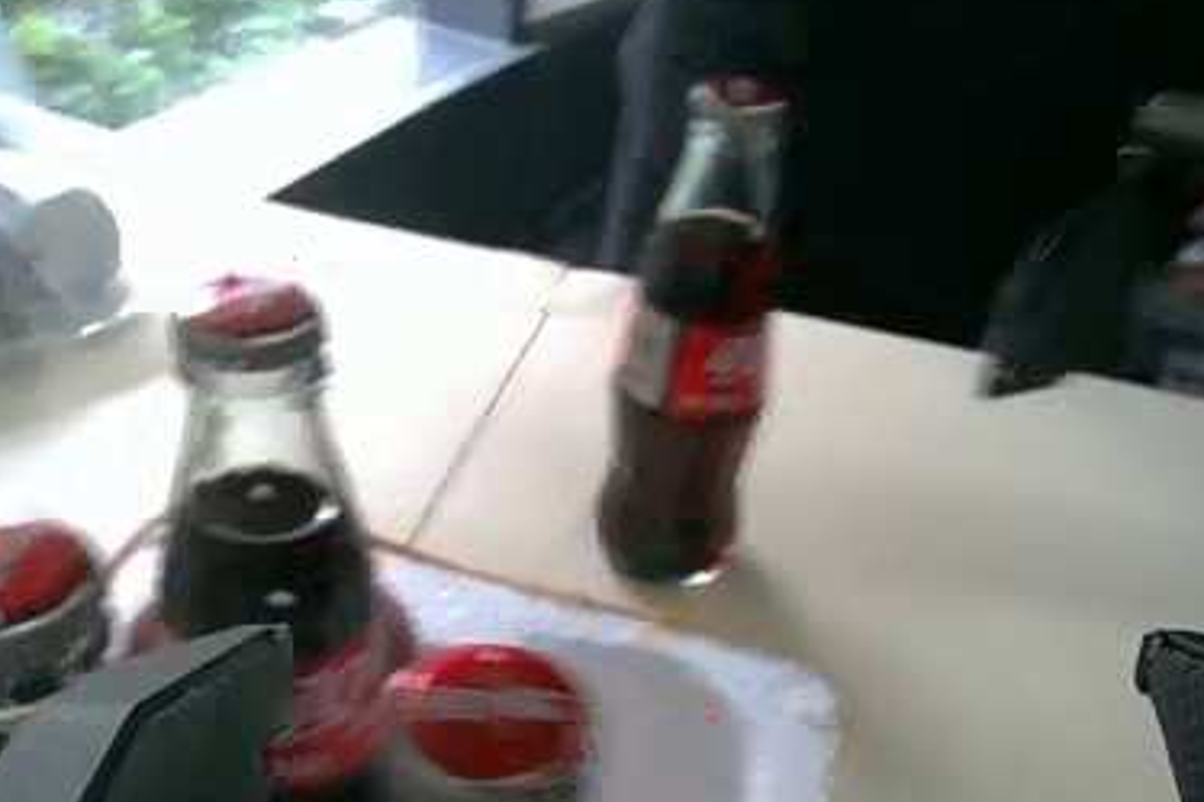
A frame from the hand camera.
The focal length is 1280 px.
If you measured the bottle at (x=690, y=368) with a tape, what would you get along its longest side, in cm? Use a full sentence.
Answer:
The longest side of the bottle at (x=690, y=368) is approximately 17.2 cm.
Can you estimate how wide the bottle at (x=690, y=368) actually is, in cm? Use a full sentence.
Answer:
The true width of the bottle at (x=690, y=368) is 4.7 cm.
